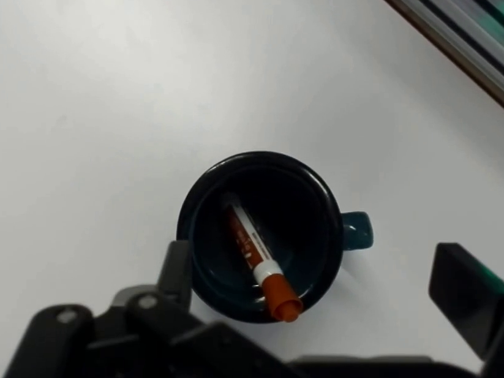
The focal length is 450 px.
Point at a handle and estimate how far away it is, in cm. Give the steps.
Position in the image: (357, 238)
Opposite edges: (357, 212), (358, 249)
Size in the image = √((358 - 357)² + (249 - 212)²) = 37 px
True size ≈ 2.4 cm
Distance from the camera = focal length × true size / size in the image = 450 × 2.4 / 37 = 29.2 cm
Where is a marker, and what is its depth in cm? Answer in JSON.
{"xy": [283, 302], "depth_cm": 25.7}
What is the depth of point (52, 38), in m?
0.365
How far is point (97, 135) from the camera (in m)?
0.361
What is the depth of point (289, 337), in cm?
35.9
